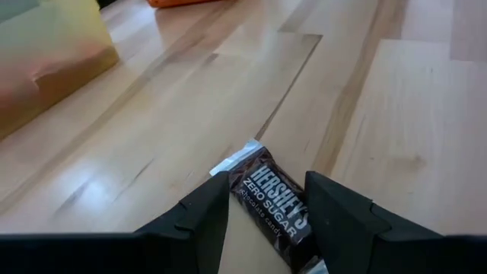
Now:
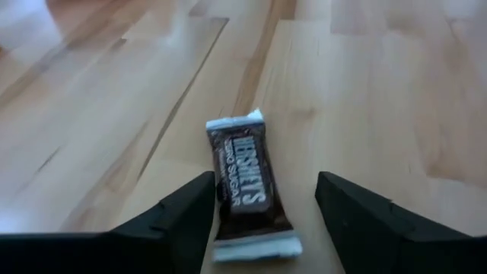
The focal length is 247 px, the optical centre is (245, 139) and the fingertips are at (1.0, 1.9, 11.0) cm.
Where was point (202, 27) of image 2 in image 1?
[292, 45]
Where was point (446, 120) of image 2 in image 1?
out of view
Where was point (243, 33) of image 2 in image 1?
[338, 54]
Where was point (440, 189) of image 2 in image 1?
out of view
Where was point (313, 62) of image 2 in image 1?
[421, 96]
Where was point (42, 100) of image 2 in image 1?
[142, 111]
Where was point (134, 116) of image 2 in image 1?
[217, 139]
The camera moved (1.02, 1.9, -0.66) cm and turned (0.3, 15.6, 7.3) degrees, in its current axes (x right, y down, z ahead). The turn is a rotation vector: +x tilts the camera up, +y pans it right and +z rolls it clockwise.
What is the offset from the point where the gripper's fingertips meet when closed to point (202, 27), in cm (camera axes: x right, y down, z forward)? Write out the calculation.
Match in image 1: (292, 45)
Lens distortion: small
With the camera's turn undone = (292, 45) rotated by (-0.3, -15.6, -7.3) degrees = (212, 46)
Shift in y = 46 - 27 = 19 px
Pixels from centre = 46 - 139 = -93 px
Depth = (focal length * move down - pixels from centre * move ahead) / shift = (247 * 1.9 - (-93) * (-0.66)) / 19 = (469.3 - 61.38) / 19 = 407.92 / 19 = 21.5 cm
Right of the camera: about -3.8 cm
Down from the camera: about -9.9 cm
Offset = (right, down, depth) - fingertips = (-3.8, -9.9, 21.5) - (1.0, 1.9, 11.0) = (-4.8, -11.8, 10.5) cm
Would the fingertips close on that exact spot? no
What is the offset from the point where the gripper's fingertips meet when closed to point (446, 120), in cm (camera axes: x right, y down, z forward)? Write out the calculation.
Match in image 1: out of view, so can't triangulate
Depth by eye: about 12.9 cm
Right of the camera = (x - centre x) * depth / focal length = (446 - 245) * 12.9 / 247 = 10.5 cm
Down from the camera = (y - centre y) * depth / focal length = (120 - 139) * 12.9 / 247 = -1.0 cm
Offset = (right, down, depth) - fingertips = (10.5, -1.0, 12.9) - (1.0, 1.9, 11.0) = (9.5, -2.9, 1.9) cm
Would the fingertips close on that exact spot? no
